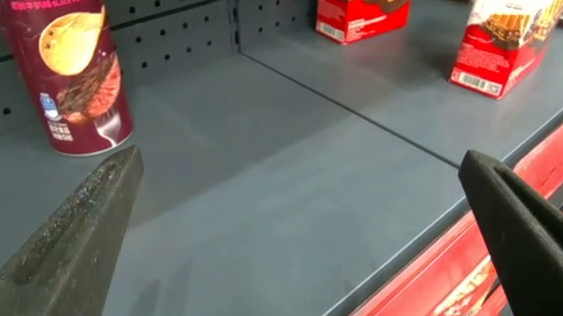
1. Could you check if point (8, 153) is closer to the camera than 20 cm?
No.
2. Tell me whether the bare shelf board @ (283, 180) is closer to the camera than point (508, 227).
No.
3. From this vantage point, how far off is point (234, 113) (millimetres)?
About 345 mm from the camera.
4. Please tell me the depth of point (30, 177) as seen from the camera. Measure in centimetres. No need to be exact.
I'd say 28 cm.
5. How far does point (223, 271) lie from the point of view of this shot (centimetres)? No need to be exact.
Point (223, 271) sits about 22 cm away.
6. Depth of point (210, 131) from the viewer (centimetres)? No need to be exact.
That's 32 cm.
